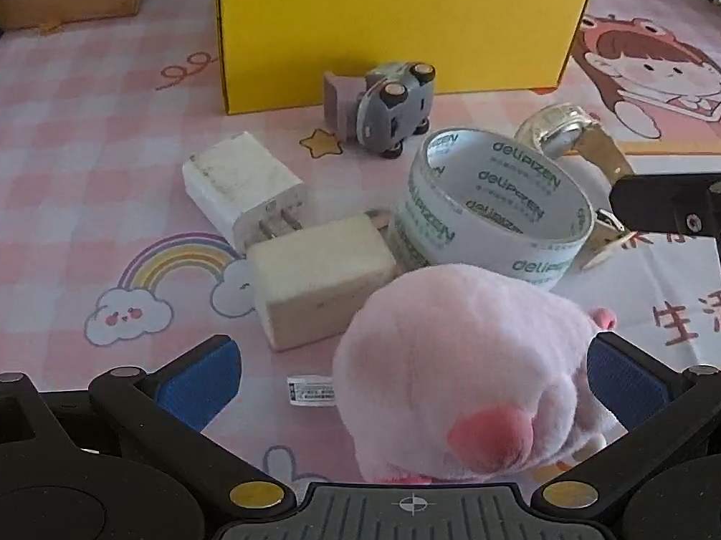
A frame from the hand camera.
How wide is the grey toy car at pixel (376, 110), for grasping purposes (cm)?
My estimate is 6.0 centimetres.
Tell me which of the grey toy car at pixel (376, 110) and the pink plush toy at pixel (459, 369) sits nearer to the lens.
Going with the pink plush toy.
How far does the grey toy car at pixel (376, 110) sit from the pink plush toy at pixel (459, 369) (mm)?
Close to 173 millimetres.
